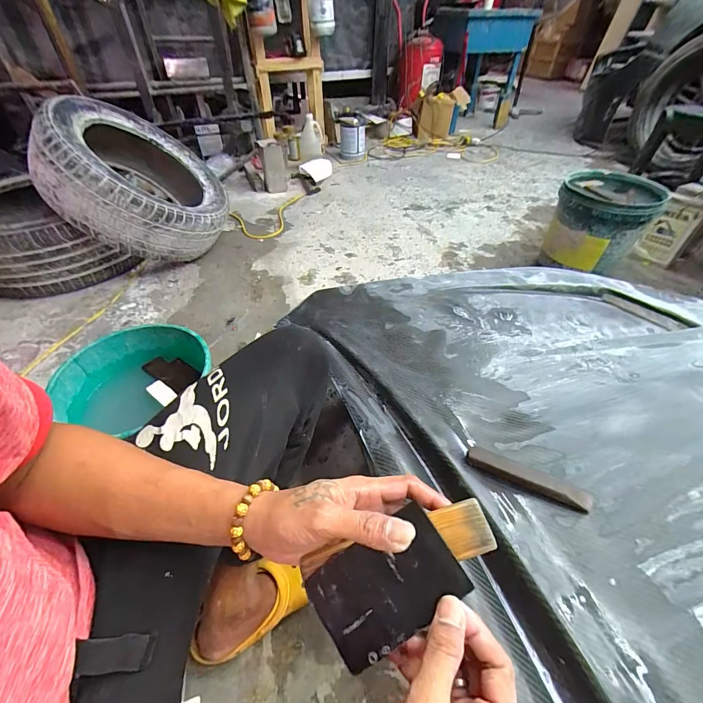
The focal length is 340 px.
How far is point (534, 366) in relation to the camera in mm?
554

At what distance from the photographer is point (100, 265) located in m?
1.20

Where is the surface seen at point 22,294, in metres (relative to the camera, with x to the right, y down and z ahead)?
(-1.134, -0.197, 1.176)

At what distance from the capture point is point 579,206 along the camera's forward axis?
1108 millimetres

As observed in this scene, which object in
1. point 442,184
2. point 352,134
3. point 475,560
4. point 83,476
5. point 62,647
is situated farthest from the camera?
point 352,134

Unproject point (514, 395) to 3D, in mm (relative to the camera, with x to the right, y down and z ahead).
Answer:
(249, 68, 518)

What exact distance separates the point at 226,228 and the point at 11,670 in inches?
63.72

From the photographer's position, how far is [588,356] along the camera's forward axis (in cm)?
56.3

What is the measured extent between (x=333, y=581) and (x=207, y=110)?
7.966 feet

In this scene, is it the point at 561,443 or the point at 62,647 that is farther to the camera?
the point at 561,443

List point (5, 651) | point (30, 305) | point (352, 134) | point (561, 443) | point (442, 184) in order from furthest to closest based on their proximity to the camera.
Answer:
point (352, 134) → point (442, 184) → point (30, 305) → point (561, 443) → point (5, 651)

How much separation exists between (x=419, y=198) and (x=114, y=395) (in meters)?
1.72

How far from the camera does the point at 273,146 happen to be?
1847 mm

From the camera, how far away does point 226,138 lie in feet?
7.46

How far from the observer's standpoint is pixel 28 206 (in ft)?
4.23

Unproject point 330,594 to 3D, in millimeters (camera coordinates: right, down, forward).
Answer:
(-17, 189, 265)

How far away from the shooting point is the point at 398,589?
0.820ft

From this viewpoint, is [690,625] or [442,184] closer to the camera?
[690,625]

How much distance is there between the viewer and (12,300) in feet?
3.81

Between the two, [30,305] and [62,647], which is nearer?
[62,647]

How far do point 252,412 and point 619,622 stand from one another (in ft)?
1.41

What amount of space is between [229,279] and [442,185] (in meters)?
1.42

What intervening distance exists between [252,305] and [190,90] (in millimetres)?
1929
